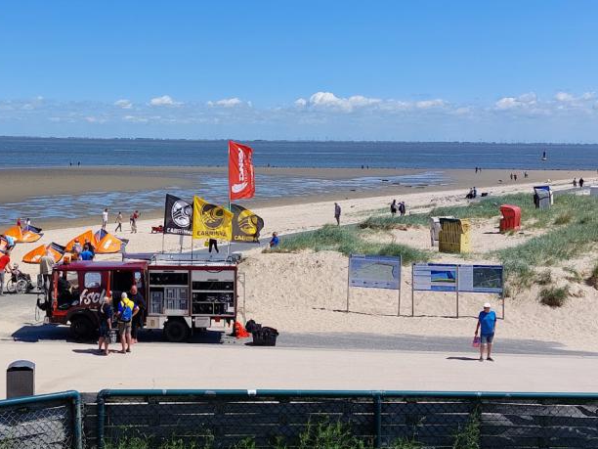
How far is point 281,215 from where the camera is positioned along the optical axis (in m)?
58.6

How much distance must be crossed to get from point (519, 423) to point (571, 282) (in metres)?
18.6

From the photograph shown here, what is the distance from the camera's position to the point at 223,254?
34.1m

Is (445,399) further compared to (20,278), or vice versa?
(20,278)

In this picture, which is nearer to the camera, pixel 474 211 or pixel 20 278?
pixel 20 278

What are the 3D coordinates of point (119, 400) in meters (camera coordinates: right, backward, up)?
(-1.89, -9.17, -1.86)

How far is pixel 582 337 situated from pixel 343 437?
15.9m

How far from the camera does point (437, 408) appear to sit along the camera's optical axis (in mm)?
9541

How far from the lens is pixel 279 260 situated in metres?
29.7

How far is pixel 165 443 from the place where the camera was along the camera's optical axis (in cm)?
912

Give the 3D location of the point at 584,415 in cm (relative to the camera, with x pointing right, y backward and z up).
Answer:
(305, -982, -206)

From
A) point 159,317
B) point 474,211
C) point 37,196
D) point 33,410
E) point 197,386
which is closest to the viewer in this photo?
point 33,410

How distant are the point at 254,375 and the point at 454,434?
25.3 ft

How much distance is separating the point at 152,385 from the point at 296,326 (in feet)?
27.7

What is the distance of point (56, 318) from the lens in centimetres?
2061

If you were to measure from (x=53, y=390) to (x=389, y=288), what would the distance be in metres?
12.8

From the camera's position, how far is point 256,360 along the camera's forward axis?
60.7 feet

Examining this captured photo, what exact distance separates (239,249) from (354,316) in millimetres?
10829

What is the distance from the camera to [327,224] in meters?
47.5

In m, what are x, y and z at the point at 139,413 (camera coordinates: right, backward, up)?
(-1.68, -9.15, -1.99)

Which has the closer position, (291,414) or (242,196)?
(291,414)

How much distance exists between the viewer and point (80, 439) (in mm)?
9001

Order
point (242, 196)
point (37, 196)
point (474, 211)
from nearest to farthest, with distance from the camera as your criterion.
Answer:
point (242, 196), point (474, 211), point (37, 196)
